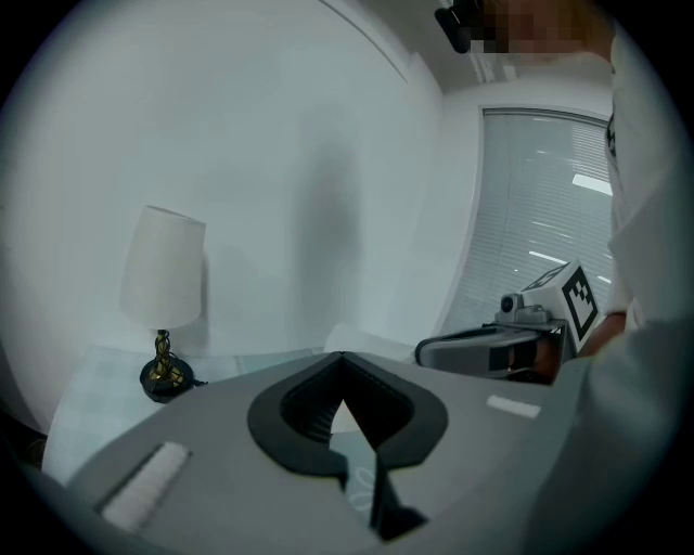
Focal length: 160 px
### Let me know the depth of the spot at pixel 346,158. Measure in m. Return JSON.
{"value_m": 0.477}

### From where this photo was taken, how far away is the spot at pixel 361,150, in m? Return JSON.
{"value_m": 0.501}

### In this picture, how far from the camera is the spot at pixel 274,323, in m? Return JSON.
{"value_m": 0.489}

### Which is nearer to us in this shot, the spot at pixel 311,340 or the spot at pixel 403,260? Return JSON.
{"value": "spot at pixel 311,340"}

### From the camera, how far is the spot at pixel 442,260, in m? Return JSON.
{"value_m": 0.750}

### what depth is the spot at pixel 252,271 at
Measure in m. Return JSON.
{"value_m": 0.404}

